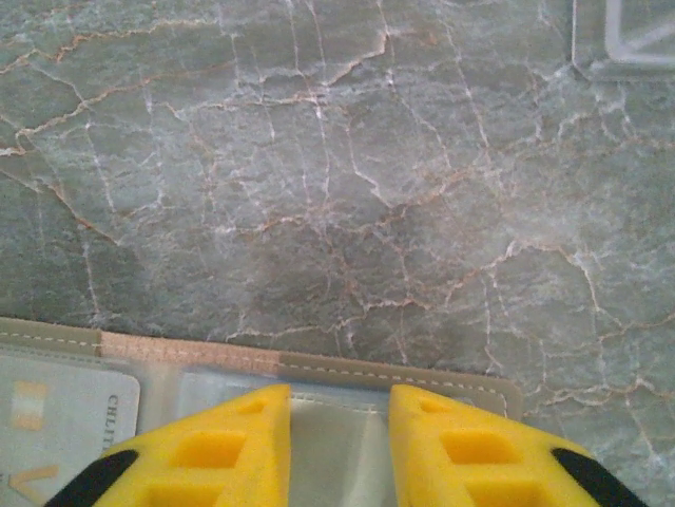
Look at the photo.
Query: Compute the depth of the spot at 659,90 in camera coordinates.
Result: 9.6 centimetres or so.
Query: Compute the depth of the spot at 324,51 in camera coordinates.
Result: 10.0 centimetres or so.
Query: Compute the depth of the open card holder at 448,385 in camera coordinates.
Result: 9.9 centimetres or so.
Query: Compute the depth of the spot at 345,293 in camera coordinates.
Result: 10.0 centimetres or so.
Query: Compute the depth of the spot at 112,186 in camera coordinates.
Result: 10.2 centimetres or so.
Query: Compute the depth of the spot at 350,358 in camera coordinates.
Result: 10.0 centimetres or so.
